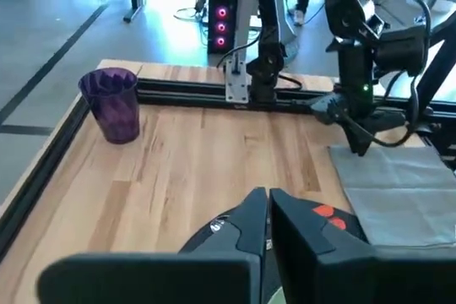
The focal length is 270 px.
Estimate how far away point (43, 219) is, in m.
0.369
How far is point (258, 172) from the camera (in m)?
0.474
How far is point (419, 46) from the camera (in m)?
0.414
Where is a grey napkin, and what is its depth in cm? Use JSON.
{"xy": [417, 214], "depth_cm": 46.6}
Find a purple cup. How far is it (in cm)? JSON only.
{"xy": [107, 85], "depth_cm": 46.6}
